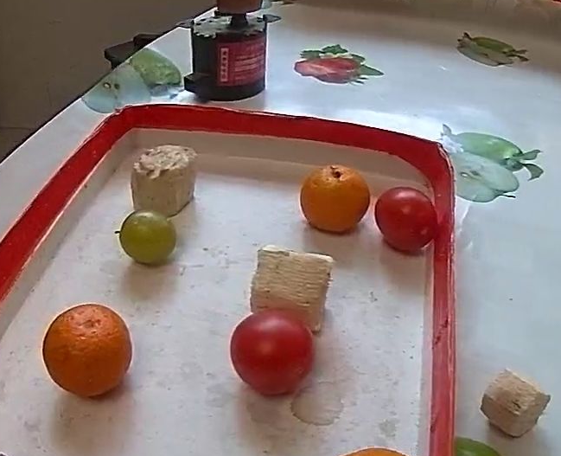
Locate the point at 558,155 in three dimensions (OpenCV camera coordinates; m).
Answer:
(0.202, -0.063, 0.358)

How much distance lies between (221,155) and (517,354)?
0.207 meters

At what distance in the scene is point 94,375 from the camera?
18.5cm

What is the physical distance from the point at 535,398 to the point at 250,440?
0.356 feet

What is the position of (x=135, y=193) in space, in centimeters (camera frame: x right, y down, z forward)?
(-7.8, -2.1, 28.1)

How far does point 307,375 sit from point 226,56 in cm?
25.6

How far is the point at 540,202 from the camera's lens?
0.309m

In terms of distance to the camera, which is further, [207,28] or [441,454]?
[207,28]

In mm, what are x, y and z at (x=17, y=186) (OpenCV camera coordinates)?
(-157, -32, 292)

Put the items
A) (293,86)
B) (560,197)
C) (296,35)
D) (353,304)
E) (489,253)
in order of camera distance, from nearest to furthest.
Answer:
1. (353,304)
2. (489,253)
3. (560,197)
4. (293,86)
5. (296,35)

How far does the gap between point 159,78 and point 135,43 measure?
96.6 cm

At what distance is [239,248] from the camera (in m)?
0.264

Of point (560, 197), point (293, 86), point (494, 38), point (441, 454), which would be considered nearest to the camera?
point (441, 454)

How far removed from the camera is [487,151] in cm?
35.2

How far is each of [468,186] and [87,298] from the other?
22.9cm

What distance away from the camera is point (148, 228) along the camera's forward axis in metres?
0.246

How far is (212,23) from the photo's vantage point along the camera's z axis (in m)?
0.387

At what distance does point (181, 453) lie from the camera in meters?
0.180

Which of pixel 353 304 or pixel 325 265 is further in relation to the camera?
pixel 353 304

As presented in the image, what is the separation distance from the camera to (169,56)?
1.392 feet

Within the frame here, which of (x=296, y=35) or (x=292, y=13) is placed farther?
(x=292, y=13)

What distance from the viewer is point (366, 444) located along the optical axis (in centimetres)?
18.3

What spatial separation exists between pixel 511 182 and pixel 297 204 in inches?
5.65
